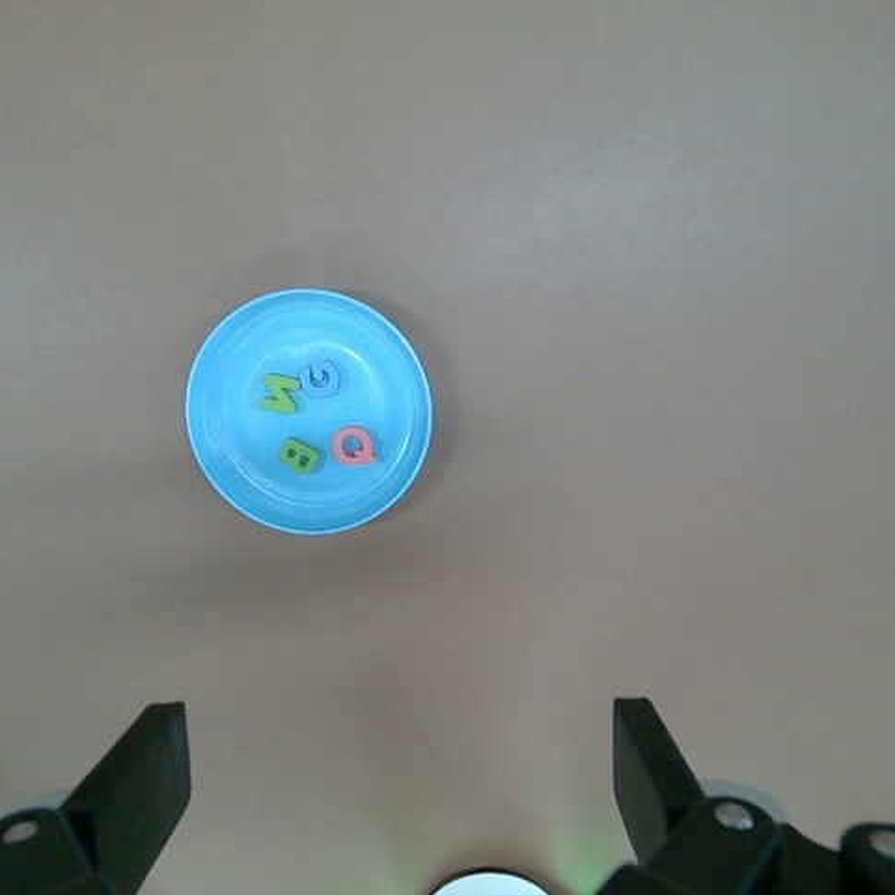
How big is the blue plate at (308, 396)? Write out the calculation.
Physical size ≈ 19.9 cm
Edge pixels: (309, 289), (309, 534)
Apparent size = 534 − 289 = 245 px
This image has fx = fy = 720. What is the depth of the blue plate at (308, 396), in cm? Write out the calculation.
Depth = focal length × physical size ÷ apparent size = 720 × 19.9 ÷ 245 = 58.5 cm
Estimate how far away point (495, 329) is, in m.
0.588
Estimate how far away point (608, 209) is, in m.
0.567
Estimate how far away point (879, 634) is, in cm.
62.5
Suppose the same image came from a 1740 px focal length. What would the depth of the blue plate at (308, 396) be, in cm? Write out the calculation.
Depth = focal length × physical size ÷ apparent size = 1740 × 19.9 ÷ 245 = 141.3 cm
